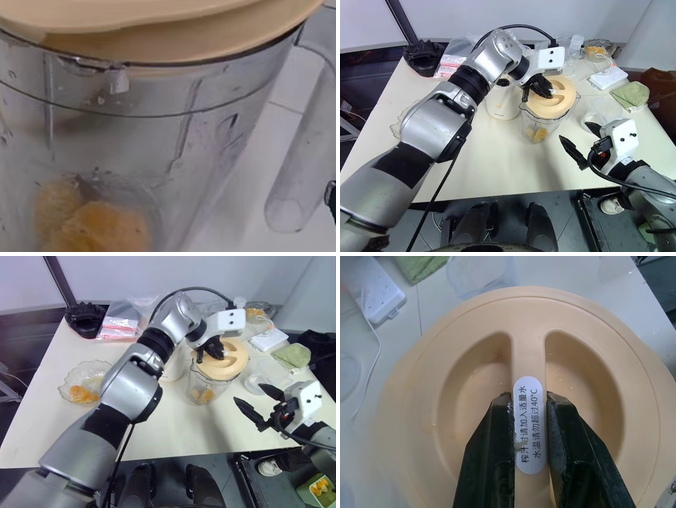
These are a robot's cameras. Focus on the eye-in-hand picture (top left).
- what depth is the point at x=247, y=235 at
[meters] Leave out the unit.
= 0.313
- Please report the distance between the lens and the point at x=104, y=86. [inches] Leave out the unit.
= 5.3
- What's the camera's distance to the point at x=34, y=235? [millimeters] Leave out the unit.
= 236
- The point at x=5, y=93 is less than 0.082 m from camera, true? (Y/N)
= N
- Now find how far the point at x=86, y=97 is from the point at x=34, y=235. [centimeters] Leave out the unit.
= 12.1
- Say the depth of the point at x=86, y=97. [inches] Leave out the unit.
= 5.5
